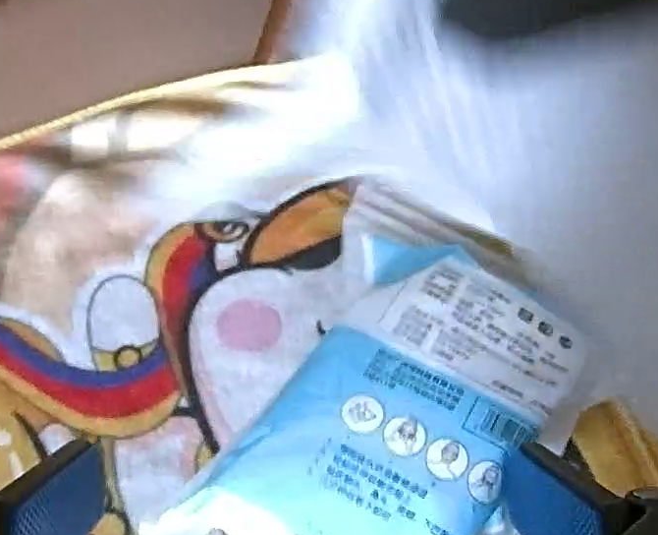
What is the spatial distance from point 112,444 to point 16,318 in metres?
0.056

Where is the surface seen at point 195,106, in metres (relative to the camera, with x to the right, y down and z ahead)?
(-0.053, -0.065, 0.289)

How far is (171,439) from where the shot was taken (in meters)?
0.199

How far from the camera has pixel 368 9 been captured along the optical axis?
107mm

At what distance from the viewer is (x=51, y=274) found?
0.232 metres

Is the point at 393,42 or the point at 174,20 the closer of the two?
the point at 393,42

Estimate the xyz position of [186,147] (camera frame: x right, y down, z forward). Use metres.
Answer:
(-0.055, -0.046, 0.276)

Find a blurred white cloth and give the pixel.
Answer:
[577, 138]

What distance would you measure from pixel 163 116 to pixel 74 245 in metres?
0.071

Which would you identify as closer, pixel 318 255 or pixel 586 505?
pixel 586 505

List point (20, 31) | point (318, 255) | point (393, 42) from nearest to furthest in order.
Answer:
1. point (393, 42)
2. point (318, 255)
3. point (20, 31)

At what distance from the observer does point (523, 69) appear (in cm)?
10.4

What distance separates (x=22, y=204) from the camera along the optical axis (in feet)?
0.822

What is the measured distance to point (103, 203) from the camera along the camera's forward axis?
0.255 metres

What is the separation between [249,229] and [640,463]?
151 mm

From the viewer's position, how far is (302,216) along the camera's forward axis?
260 mm

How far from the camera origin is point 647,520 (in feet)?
0.295

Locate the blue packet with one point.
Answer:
(381, 443)

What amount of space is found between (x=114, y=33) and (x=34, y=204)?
119 millimetres
